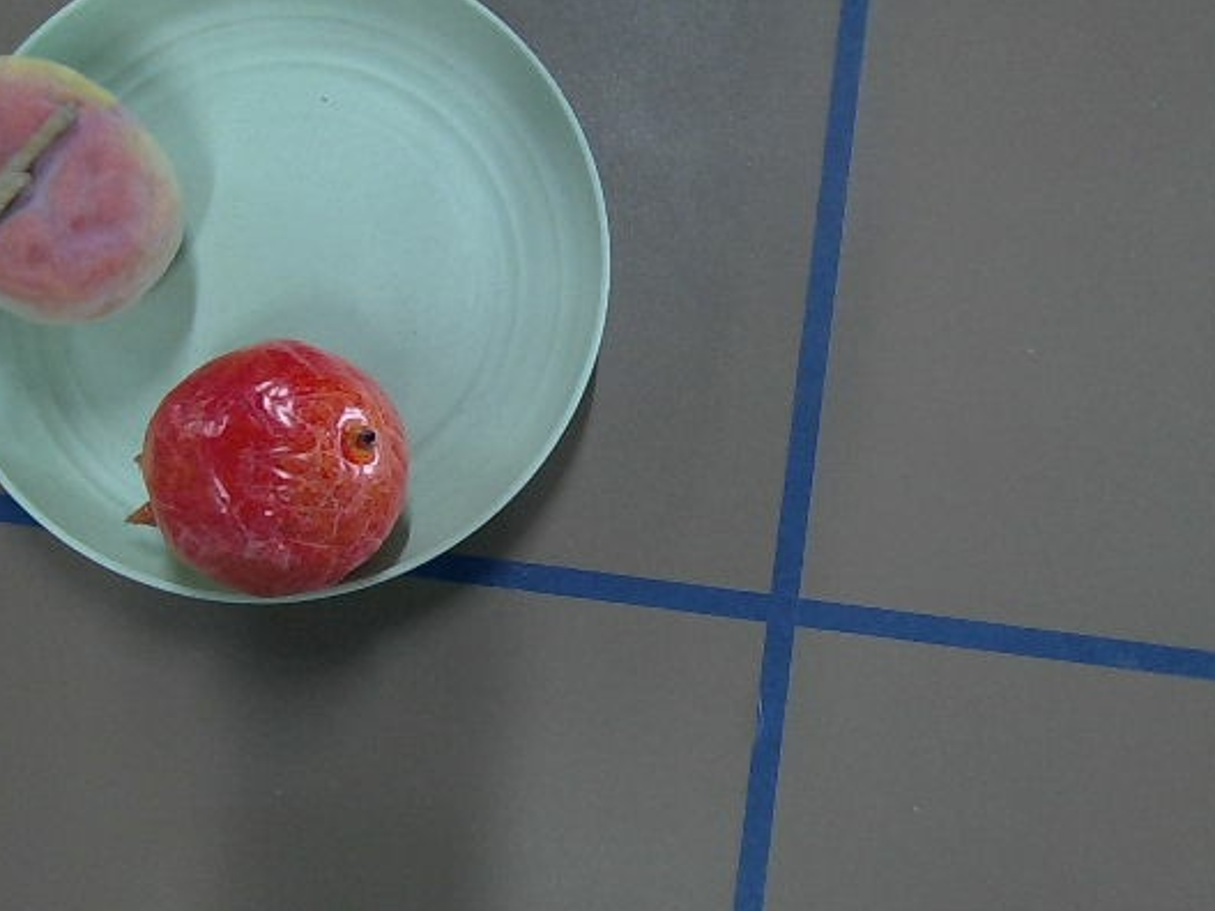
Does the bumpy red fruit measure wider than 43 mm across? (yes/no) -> yes
